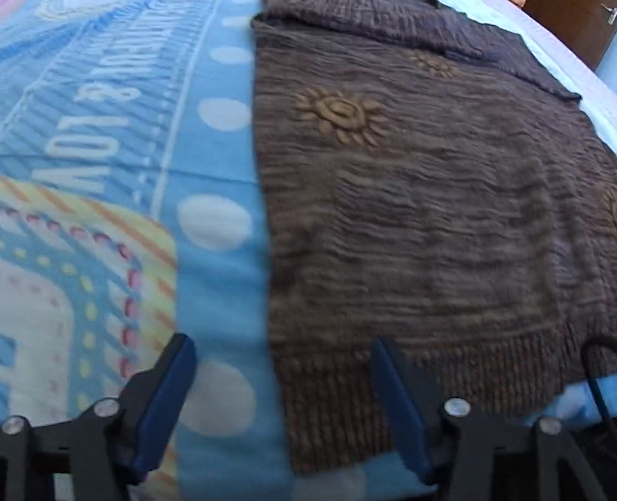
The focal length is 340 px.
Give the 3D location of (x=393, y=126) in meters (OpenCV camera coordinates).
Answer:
(0.052, -0.073, 0.190)

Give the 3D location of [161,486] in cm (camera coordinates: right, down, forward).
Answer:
(-5.1, 8.5, 9.3)

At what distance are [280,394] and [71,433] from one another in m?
0.073

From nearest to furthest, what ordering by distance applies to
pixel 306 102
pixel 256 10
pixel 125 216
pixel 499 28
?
1. pixel 125 216
2. pixel 306 102
3. pixel 256 10
4. pixel 499 28

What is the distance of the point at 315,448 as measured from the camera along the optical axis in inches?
4.25

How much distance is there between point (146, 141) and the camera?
154mm

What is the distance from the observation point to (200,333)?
0.118m

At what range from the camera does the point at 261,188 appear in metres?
0.150

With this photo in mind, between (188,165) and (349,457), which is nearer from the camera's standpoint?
(349,457)

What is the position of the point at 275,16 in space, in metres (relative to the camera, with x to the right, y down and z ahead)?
(-0.024, -0.199, 0.240)

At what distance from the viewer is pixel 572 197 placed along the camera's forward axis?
0.193 meters

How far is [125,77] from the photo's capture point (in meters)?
0.181

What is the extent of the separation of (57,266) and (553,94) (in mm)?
497

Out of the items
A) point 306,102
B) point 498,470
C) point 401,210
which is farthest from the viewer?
point 306,102

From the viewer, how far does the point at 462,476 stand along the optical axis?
5.2 cm

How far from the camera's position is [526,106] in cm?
25.0

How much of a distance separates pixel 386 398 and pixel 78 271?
125mm

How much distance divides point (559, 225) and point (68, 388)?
0.907 ft

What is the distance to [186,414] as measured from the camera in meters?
0.104

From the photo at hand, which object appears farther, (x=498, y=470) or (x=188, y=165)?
(x=188, y=165)

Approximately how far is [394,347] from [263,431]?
5.4 cm

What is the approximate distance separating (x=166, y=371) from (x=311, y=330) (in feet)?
0.186

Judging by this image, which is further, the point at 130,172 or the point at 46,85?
the point at 46,85
